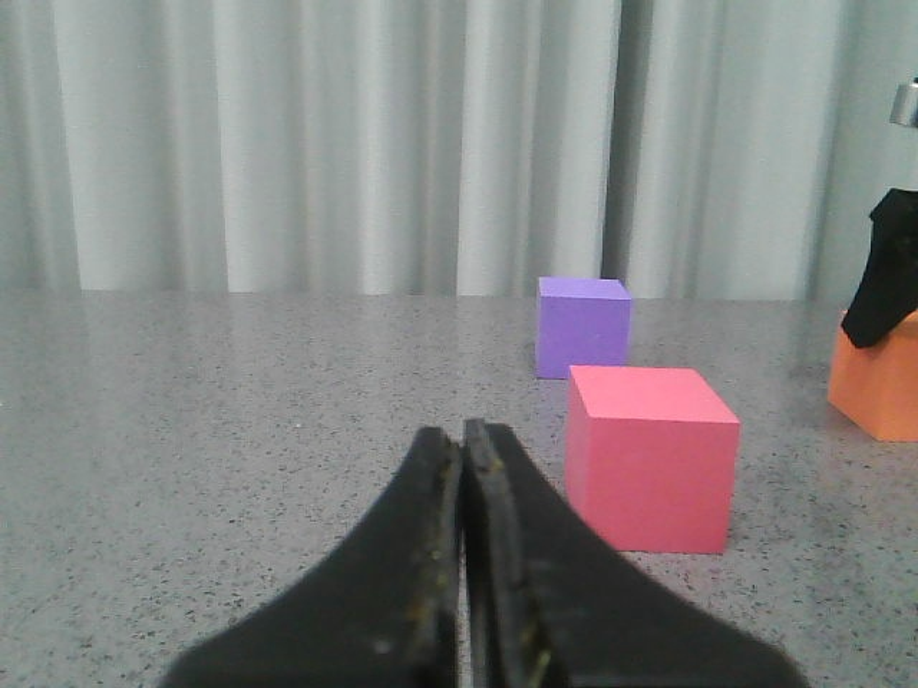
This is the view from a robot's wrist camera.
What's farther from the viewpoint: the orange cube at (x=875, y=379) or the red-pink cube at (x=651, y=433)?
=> The orange cube is farther.
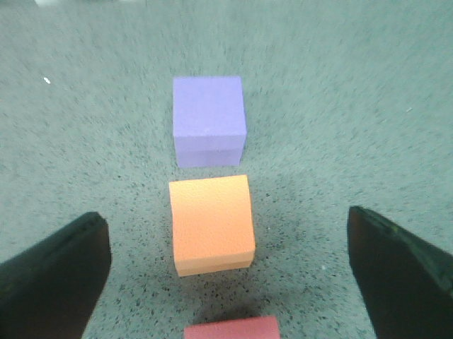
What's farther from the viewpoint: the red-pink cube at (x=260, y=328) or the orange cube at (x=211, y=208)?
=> The orange cube is farther.
